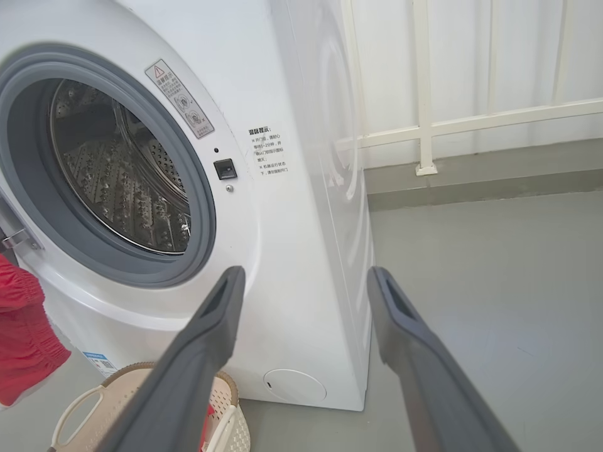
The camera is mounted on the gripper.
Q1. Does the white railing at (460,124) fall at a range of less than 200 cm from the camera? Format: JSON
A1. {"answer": true}

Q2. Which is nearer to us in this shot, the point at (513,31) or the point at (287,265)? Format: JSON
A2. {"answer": "point at (287,265)"}

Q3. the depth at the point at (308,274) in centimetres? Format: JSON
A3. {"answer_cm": 36.7}

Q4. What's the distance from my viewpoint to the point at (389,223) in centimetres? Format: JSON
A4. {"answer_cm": 101.1}

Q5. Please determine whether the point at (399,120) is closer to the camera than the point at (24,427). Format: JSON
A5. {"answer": false}

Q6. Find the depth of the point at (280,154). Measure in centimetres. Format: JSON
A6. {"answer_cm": 29.4}

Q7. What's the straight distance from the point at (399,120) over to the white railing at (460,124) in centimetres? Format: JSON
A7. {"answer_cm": 18.6}

